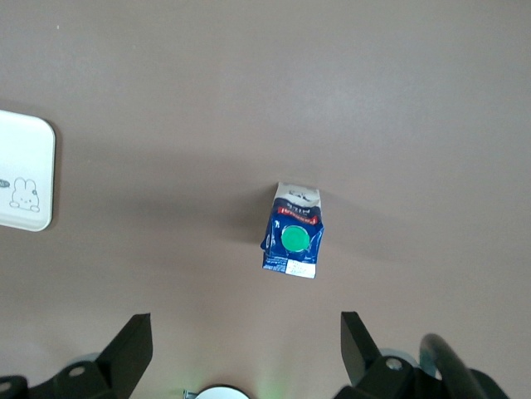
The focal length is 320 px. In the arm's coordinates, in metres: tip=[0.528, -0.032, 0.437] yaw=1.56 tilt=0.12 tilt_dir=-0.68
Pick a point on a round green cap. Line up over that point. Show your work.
Round green cap: pixel (295, 237)
Spot straight below the gripper: (277, 183)
Offset right in the picture ≈ 0.030 m
Offset up in the picture ≈ -0.037 m
Picture right, in the arm's axes = (cos(yaw), sin(yaw)) = (cos(1.56), sin(1.56)) = (0.011, 1.000)
Picture up, in the arm's axes = (-sin(yaw), cos(yaw)) = (-1.000, 0.011)
Move = offset right × picture right + offset up × picture up = 0.030 × (0.011, 1.000) + (-0.037) × (-1.000, 0.011) = (0.037, 0.030) m
New position = tip + move = (0.528, -0.032) + (0.037, 0.030) = (0.565, -0.002) m
Length of the move = √(0.037² + 0.030²) = 0.048 m
Already lined up (within 0.02 m)? 0.048 ≥ 0.02, so no
